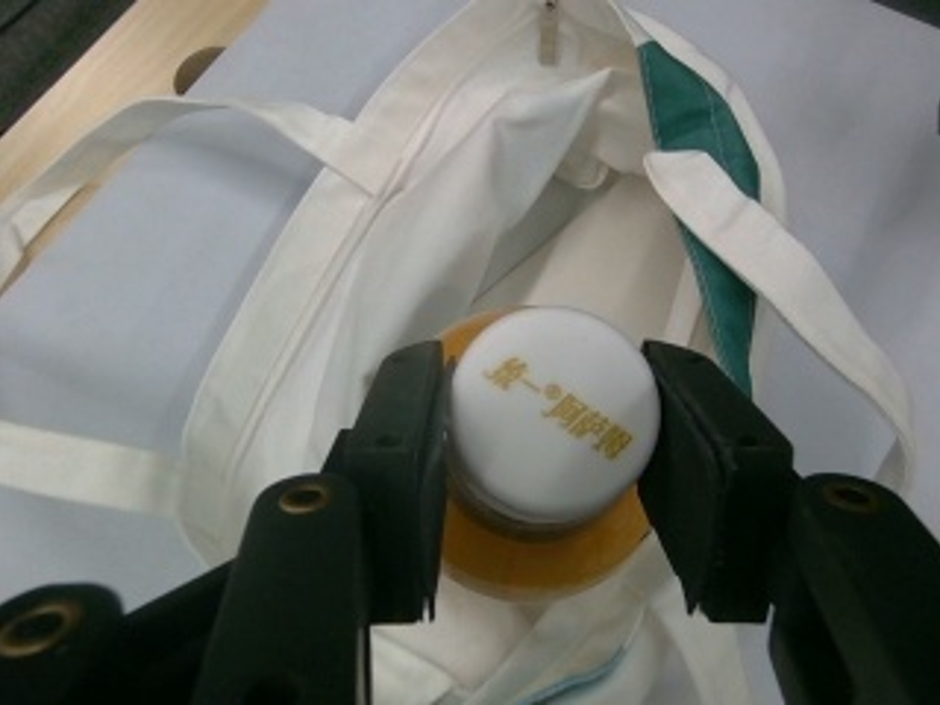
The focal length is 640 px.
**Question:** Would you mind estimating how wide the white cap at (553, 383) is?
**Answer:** 0.030 m

